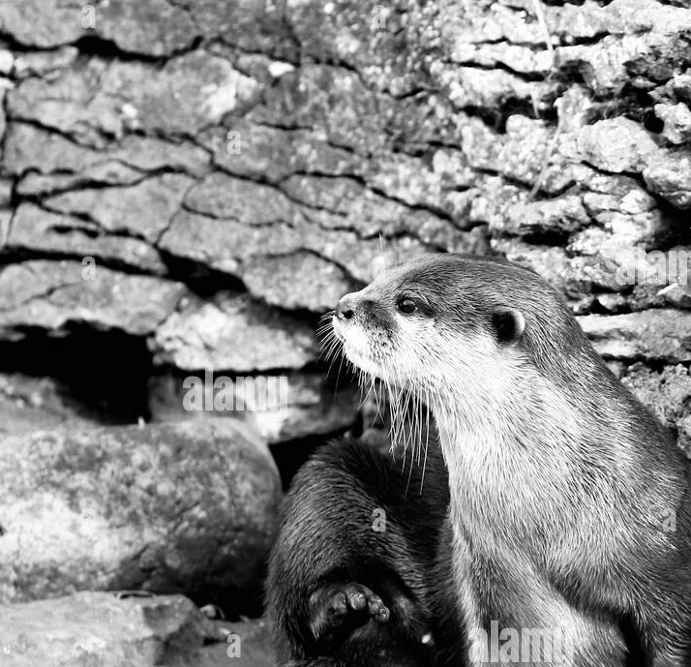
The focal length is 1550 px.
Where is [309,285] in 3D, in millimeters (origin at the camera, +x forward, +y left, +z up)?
(4646, 109, 144)

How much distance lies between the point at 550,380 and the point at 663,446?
0.32 metres

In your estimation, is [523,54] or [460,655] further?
[523,54]

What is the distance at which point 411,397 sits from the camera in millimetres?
3750

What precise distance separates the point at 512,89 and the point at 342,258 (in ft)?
2.27

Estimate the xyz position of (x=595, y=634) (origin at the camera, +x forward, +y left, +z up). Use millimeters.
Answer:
(3605, -580, -699)

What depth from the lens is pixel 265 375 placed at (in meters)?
4.81

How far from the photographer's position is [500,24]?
14.5ft

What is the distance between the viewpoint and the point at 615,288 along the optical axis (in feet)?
13.6

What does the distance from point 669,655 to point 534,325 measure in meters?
0.81

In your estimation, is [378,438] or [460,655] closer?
[460,655]

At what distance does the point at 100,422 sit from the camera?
5003 millimetres

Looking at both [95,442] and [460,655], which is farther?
[95,442]

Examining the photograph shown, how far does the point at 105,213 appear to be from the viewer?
4.72 m

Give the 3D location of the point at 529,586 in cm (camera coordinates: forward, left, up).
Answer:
(358, -43, -58)

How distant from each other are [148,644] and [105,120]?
162 cm

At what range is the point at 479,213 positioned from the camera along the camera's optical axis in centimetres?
443

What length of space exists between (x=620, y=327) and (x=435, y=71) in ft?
3.23

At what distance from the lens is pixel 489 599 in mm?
3577

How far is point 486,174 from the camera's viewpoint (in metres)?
4.46

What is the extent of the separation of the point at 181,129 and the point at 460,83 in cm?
86
